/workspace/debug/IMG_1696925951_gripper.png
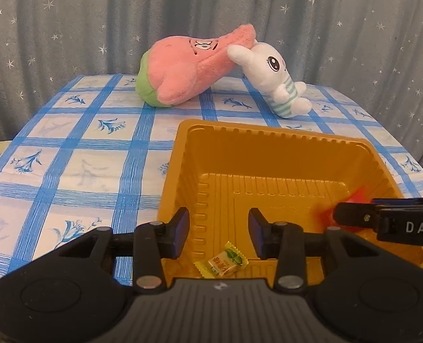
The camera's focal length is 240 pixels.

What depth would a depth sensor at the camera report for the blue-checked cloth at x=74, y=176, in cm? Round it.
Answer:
29
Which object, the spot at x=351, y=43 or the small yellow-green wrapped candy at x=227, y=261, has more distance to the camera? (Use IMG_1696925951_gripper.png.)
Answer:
spot at x=351, y=43
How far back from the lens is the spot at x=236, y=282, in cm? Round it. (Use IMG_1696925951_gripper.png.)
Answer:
6
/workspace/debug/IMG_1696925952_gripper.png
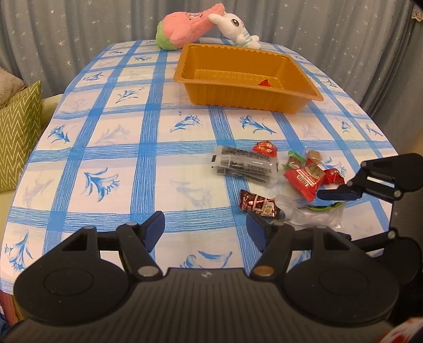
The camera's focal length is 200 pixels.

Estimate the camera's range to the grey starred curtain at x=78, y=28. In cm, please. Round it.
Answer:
57
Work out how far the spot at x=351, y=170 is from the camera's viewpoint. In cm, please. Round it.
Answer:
28
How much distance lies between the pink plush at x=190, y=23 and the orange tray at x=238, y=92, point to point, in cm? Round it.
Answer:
37
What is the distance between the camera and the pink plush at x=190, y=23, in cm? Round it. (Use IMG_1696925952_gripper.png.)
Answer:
49
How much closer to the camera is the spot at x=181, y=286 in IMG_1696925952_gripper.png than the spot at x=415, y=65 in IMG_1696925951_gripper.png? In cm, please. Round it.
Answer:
63
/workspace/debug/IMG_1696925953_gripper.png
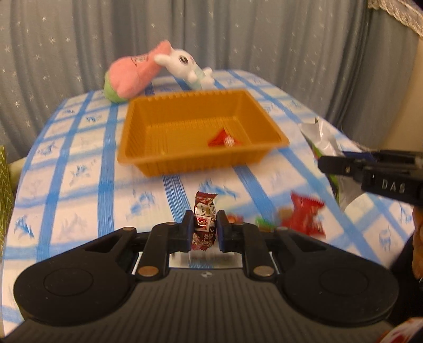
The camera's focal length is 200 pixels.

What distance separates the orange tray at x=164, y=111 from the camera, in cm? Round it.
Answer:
42
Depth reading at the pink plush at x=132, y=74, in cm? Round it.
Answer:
48
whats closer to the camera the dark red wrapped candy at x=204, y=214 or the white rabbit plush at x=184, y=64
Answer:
dark red wrapped candy
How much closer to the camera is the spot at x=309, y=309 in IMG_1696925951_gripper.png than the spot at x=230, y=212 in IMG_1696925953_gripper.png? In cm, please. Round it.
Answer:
23
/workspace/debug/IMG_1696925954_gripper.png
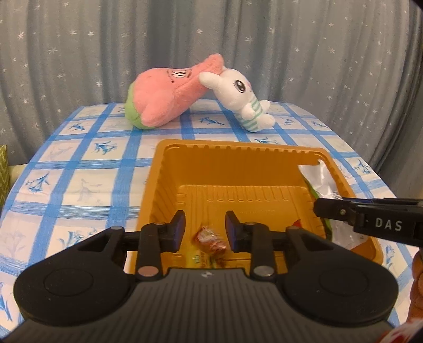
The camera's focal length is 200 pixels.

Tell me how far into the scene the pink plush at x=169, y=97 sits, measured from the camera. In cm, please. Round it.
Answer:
37
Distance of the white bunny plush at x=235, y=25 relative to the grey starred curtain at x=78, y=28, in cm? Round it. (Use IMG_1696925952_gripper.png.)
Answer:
69
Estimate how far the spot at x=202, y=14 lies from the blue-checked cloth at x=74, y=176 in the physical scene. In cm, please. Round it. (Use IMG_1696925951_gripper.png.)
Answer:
55
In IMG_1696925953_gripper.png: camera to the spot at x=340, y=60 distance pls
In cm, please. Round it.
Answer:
87
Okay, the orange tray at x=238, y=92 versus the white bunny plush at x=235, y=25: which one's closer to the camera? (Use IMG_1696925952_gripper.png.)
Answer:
orange tray
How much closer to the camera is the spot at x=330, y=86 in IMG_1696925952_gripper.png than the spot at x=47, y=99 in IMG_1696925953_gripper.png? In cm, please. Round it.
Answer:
12
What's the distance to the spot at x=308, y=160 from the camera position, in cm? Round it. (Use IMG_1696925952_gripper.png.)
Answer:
26
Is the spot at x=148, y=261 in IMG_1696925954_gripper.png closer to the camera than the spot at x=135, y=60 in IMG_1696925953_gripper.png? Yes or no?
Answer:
yes
